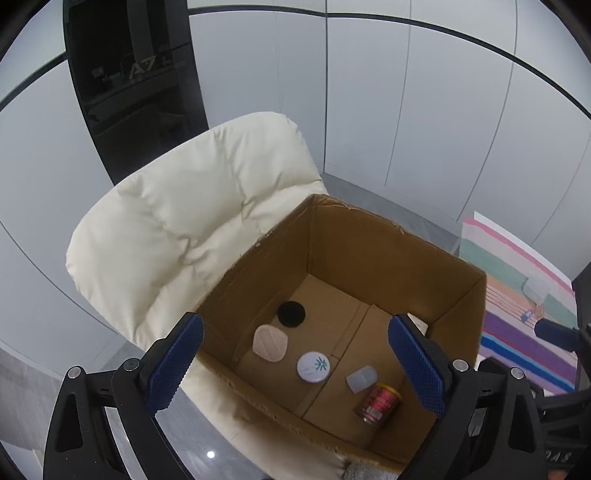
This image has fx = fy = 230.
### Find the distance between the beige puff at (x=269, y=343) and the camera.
The beige puff at (x=269, y=343) sits about 38.6cm away.

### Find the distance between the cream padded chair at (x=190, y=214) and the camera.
The cream padded chair at (x=190, y=214) sits about 36.1cm away.

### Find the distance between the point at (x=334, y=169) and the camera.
The point at (x=334, y=169) sits about 145.0cm away.

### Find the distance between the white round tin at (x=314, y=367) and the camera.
The white round tin at (x=314, y=367) sits about 35.4cm away.

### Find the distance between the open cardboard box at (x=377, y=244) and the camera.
The open cardboard box at (x=377, y=244) sits about 33.9cm away.

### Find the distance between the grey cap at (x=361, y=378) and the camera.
The grey cap at (x=361, y=378) sits about 33.5cm away.

